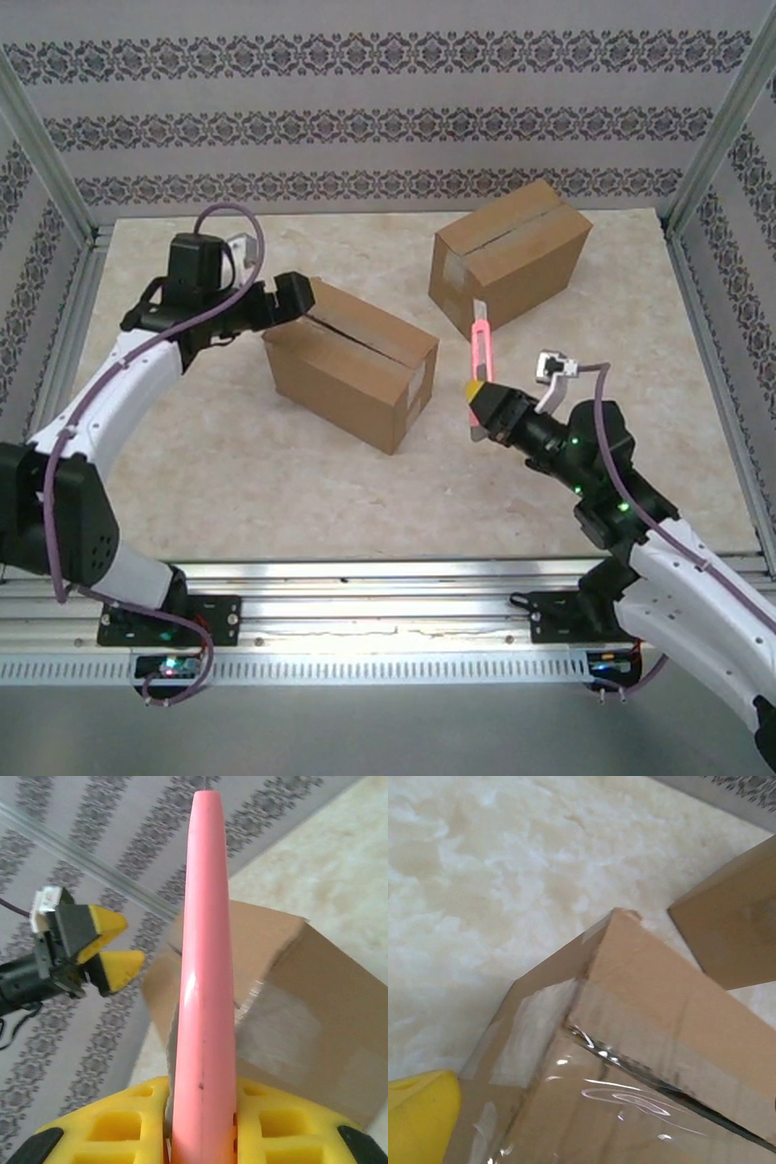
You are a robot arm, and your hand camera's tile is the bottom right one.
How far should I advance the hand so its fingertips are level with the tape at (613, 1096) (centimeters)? 2.7 cm forward.
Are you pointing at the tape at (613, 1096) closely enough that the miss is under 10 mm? Nope
